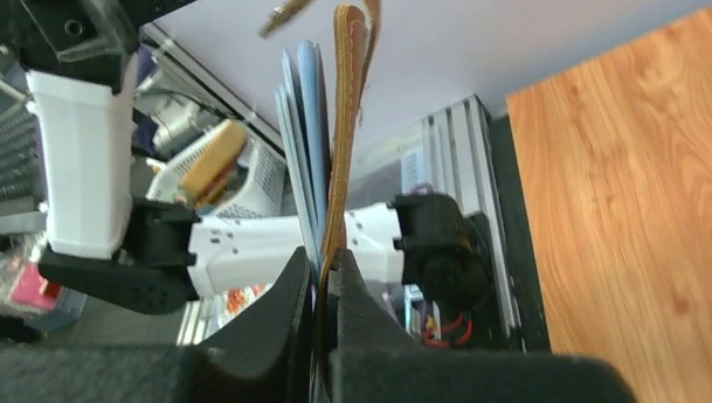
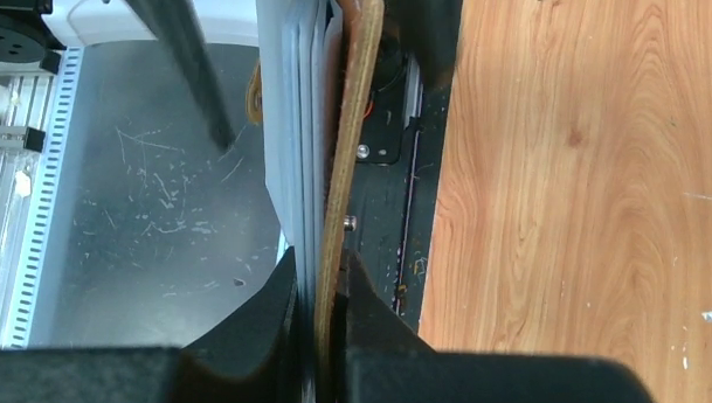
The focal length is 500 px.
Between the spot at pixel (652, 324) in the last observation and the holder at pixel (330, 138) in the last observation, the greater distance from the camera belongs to the spot at pixel (652, 324) in the last observation.
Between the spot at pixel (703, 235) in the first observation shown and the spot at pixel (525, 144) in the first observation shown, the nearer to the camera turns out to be the spot at pixel (703, 235) in the first observation shown.
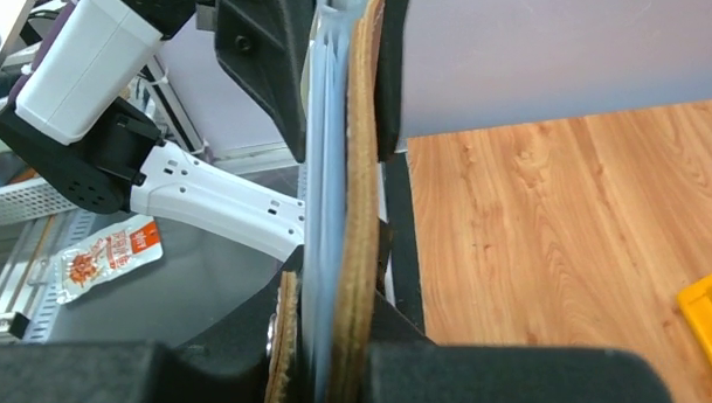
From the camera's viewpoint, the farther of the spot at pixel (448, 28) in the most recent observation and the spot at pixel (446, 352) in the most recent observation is the spot at pixel (448, 28) in the most recent observation.
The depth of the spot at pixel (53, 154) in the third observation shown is 41 centimetres.
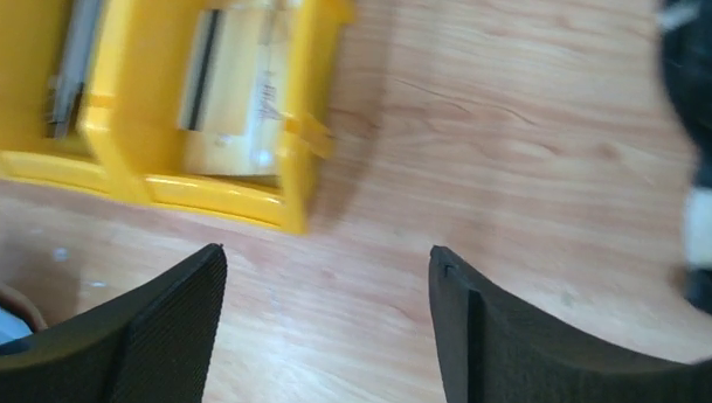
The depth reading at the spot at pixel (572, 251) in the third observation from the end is 43 centimetres.
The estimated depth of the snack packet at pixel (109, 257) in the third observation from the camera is 72 centimetres.
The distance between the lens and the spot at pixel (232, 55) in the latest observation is 33 centimetres.
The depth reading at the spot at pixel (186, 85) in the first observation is 71 centimetres.
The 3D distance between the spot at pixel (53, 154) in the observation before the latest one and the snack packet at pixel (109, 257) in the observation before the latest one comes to 35 centimetres.
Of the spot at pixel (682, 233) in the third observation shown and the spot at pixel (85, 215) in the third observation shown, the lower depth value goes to the spot at pixel (682, 233) in the third observation shown.
